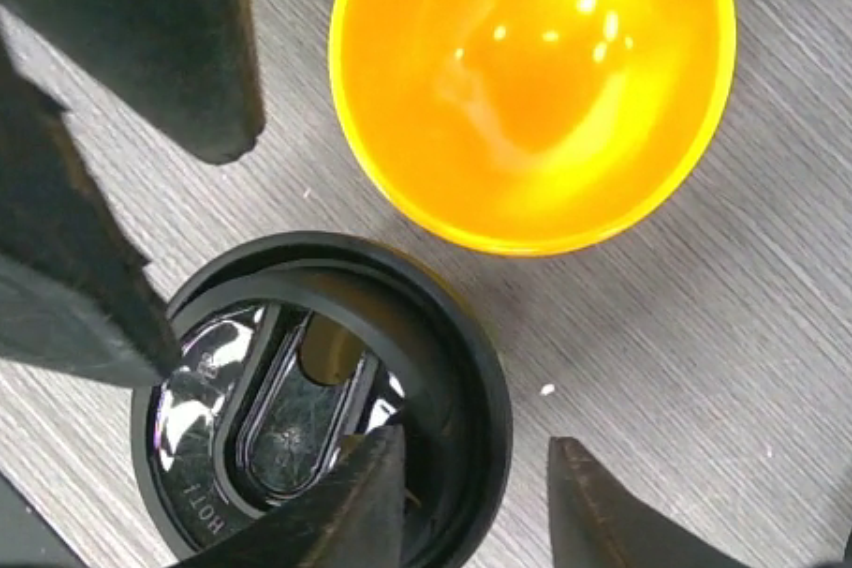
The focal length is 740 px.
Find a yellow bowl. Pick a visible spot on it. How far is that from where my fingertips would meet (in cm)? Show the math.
Where the fingertips would meet: pixel (472, 451), depth ≈ 14.9 cm
Yellow bowl: pixel (530, 64), depth ≈ 23.6 cm
Ahead = object depth - fingertip depth = 23.6 - 14.9 = 8.7 cm
Right of the fingertips ≈ 1.7 cm
Down from the fingertips ≈ -11.4 cm
Distance = √(ahead² + right² + down²) = √(8.7² + 1.7² + (-11.4)²) = 14.4 cm
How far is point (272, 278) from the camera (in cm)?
14.5
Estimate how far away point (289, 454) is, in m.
0.151
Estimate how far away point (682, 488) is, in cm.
26.6
